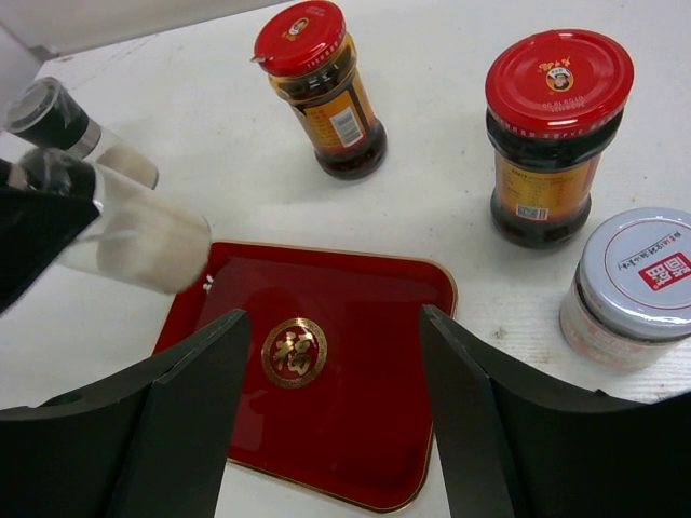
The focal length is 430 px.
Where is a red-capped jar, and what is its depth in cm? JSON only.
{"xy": [557, 86], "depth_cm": 20.0}
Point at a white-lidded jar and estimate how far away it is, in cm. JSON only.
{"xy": [624, 315], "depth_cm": 18.8}
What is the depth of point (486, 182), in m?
0.343
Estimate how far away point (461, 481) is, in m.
0.097
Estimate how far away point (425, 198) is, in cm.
35.5
